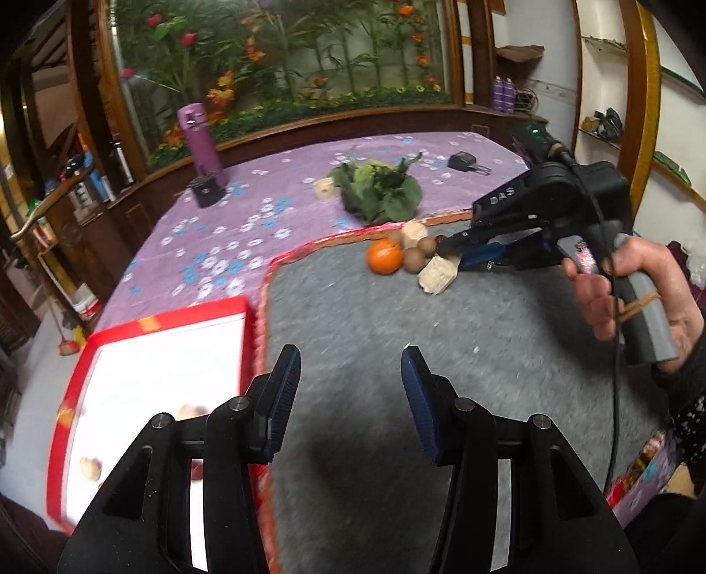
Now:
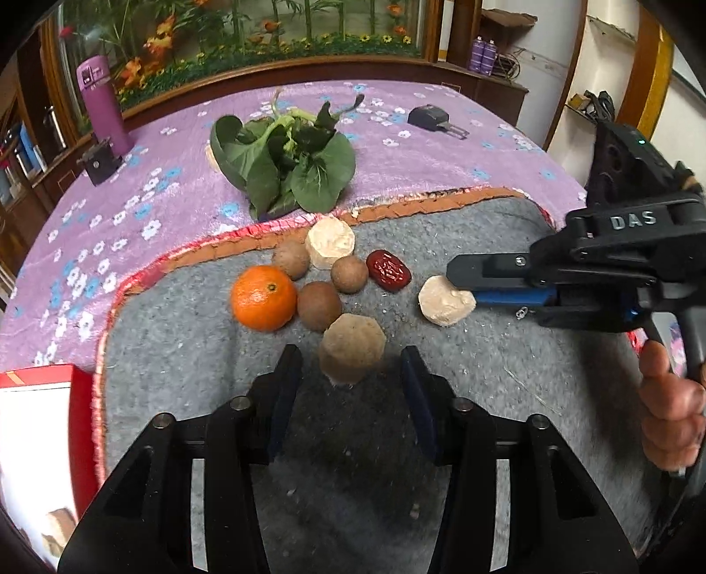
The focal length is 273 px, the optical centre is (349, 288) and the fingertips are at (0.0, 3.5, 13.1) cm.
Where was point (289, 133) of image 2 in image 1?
[377, 176]
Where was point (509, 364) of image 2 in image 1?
[518, 290]
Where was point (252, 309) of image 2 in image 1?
[381, 258]
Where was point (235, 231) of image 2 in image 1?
[355, 230]
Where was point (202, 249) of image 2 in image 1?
[337, 239]
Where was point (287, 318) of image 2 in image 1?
[397, 266]
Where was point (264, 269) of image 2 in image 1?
[385, 239]
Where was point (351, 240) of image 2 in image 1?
[425, 231]
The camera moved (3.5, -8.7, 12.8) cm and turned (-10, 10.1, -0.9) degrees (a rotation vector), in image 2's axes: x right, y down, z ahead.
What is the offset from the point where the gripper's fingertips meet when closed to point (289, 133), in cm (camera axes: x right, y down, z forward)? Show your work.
Same point in image 1: (377, 176)
Lens distortion: too large to triangulate
Depth ≈ 19.3 cm
Right of the camera ≈ -4.9 cm
Down from the camera ≈ -12.7 cm
From the fingertips = (right, down, depth) - fingertips = (-4.9, -12.7, 19.3) - (0.0, 3.5, 13.1) = (-4.9, -16.2, 6.2) cm
Between the fingers? no
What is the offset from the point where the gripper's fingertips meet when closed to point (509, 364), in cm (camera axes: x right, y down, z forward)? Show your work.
Same point in image 1: (518, 290)
Lens distortion: too large to triangulate
Depth ≈ 13.8 cm
Right of the camera ≈ 9.6 cm
Down from the camera ≈ 4.5 cm
From the fingertips = (right, down, depth) - fingertips = (9.6, 4.5, 13.8) - (0.0, 3.5, 13.1) = (9.6, 1.0, 0.7) cm
Between the fingers? no
